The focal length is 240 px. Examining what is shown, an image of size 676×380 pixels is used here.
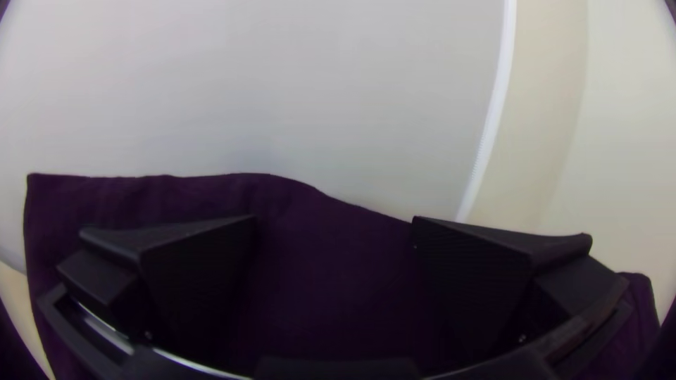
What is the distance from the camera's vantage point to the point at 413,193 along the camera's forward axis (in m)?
0.404

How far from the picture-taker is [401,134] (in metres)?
0.341

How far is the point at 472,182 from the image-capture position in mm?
454

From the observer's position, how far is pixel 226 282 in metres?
0.073

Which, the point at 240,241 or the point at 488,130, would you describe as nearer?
the point at 240,241

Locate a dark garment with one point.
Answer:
[332,281]

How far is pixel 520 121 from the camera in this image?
0.379 metres

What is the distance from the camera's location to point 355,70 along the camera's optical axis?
0.900 feet

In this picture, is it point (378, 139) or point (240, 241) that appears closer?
point (240, 241)

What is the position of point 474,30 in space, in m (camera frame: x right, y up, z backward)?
(0.224, 0.215, -0.308)

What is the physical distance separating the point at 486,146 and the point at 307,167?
14.07 inches

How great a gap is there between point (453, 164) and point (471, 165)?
0.061 metres

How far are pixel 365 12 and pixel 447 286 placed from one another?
28.0 centimetres

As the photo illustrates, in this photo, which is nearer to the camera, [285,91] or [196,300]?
[196,300]

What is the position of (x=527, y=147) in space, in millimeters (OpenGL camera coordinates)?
(391, 29, -389)

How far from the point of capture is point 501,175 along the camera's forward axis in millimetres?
425

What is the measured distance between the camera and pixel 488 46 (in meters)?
0.332

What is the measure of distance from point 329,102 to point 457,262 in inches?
9.53
